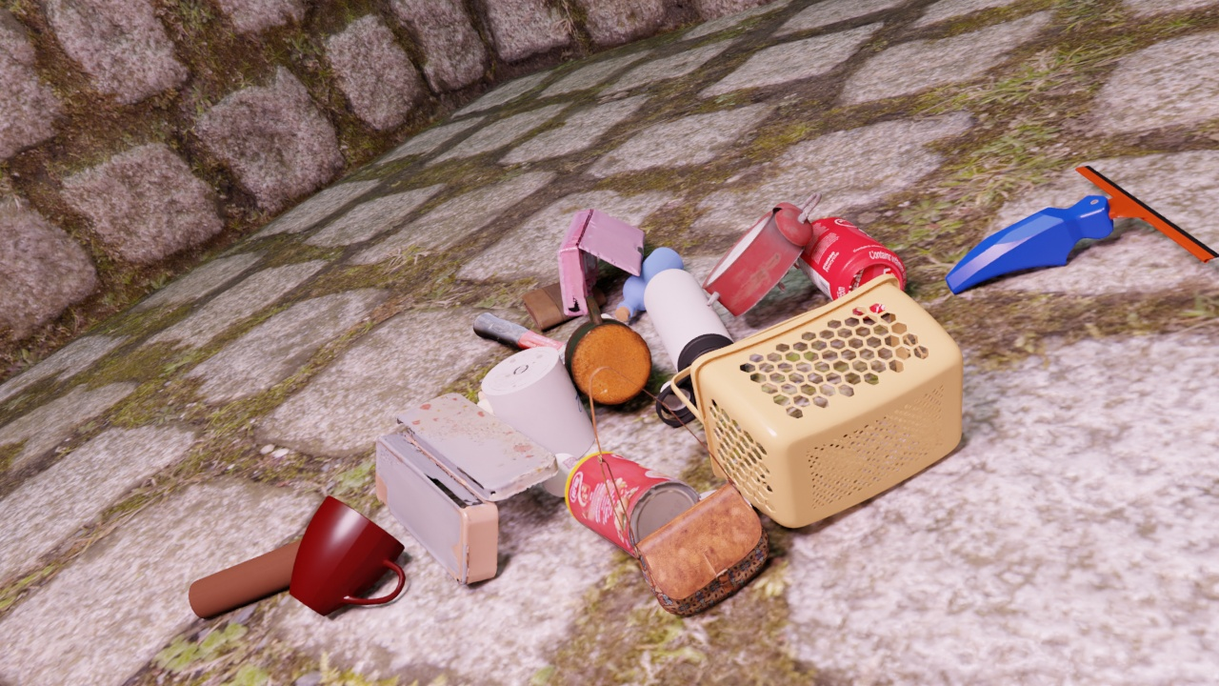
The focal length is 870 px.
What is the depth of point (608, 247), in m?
1.10
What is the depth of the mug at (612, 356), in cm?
90.0
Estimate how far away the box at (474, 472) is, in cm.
82.7
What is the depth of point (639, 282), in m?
1.08
